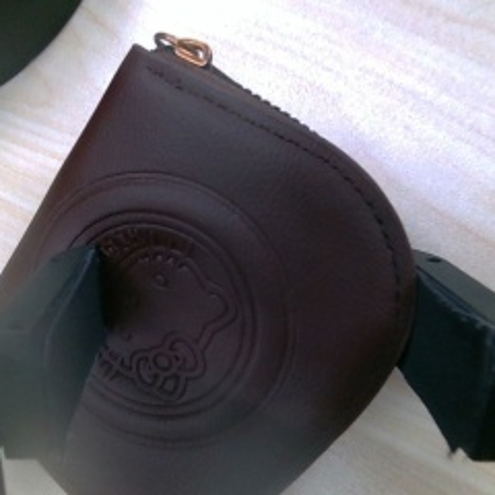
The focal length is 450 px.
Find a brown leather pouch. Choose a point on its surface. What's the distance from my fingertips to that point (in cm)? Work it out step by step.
Where the fingertips would meet: at (234, 273), depth ≈ 11.2 cm
Brown leather pouch: at (238, 221), depth ≈ 8.9 cm
Ahead = object depth − fingertip depth = 8.9 − 11.2 = -2.3 cm
Right of the fingertips ≈ -0.1 cm
Down from the fingertips ≈ -1.2 cm
Distance = √(ahead² + right² + down²) = √((-2.3)² + (-0.1)² + (-1.2)²) = 2.6 cm
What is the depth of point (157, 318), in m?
0.10
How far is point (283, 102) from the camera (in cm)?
11.4
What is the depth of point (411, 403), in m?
0.12
